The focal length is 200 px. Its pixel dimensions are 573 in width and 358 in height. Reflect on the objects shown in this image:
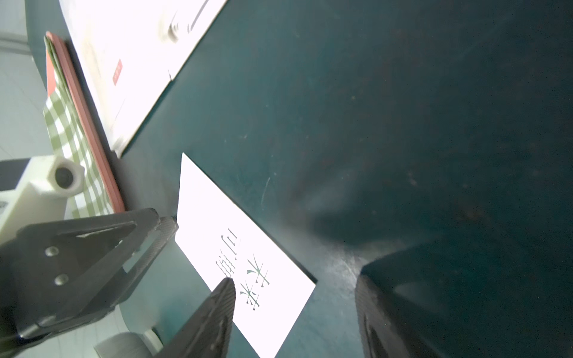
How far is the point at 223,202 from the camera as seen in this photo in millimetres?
148

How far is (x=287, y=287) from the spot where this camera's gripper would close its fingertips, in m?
0.035

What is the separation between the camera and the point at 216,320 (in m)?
0.088

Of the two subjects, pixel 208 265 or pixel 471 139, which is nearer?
pixel 471 139

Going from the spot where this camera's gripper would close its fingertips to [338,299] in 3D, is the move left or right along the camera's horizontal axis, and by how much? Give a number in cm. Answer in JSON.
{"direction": "right", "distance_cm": 2.6}

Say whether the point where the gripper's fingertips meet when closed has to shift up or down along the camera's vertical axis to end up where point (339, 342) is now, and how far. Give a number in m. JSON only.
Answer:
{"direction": "down", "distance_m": 0.036}

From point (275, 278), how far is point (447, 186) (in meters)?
0.107

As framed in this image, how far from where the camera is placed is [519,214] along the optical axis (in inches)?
2.50

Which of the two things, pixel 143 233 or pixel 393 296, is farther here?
pixel 143 233

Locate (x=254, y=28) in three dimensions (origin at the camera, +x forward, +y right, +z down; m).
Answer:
(0.106, -0.018, -0.073)

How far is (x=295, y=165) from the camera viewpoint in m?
0.108

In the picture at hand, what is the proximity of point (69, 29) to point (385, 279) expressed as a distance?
439 millimetres

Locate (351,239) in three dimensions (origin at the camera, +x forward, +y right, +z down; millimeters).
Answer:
(98, 30, 29)

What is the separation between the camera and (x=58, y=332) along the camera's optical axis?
5.34 inches

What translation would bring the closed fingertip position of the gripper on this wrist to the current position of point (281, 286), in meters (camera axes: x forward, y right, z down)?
(0.035, -0.006, 0.016)

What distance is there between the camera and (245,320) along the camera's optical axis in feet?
0.528

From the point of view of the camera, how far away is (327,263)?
0.107 meters

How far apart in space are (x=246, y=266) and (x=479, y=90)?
152mm

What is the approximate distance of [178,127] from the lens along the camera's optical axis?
165mm

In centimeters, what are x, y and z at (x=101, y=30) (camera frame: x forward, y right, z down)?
(20.9, -19.6, -14.2)

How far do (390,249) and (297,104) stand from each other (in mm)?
76

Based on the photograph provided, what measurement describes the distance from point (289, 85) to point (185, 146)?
107 mm

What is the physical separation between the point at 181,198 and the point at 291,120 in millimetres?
136

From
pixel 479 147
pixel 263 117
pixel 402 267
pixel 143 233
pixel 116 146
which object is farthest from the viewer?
pixel 116 146

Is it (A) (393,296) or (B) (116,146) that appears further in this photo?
(B) (116,146)

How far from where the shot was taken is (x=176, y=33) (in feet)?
0.462

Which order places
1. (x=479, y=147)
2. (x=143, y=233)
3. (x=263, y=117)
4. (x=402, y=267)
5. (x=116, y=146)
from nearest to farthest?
(x=479, y=147) < (x=402, y=267) < (x=263, y=117) < (x=143, y=233) < (x=116, y=146)
